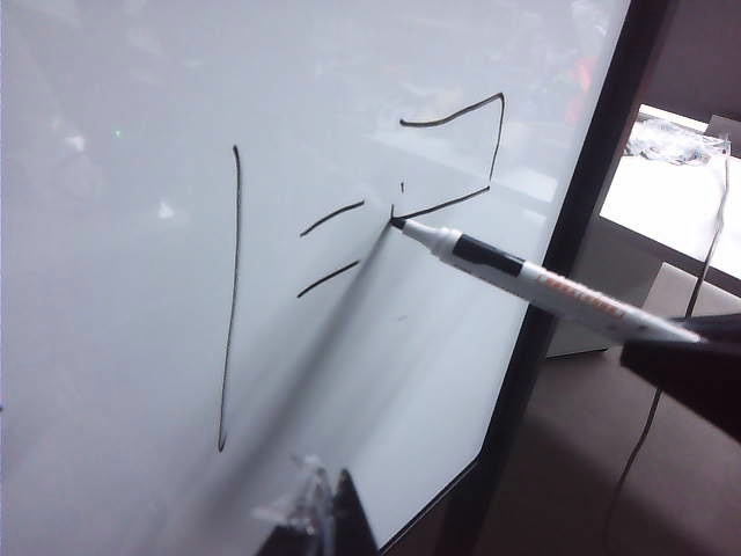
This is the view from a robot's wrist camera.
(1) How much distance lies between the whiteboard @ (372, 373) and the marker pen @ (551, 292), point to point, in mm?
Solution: About 113 millimetres.
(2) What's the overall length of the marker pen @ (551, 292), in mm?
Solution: About 117 millimetres.
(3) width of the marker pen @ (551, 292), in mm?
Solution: About 14 millimetres.
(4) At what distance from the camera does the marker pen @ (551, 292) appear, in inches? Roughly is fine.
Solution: About 8 inches.
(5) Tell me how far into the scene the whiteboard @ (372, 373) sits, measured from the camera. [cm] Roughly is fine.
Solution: About 28 centimetres.
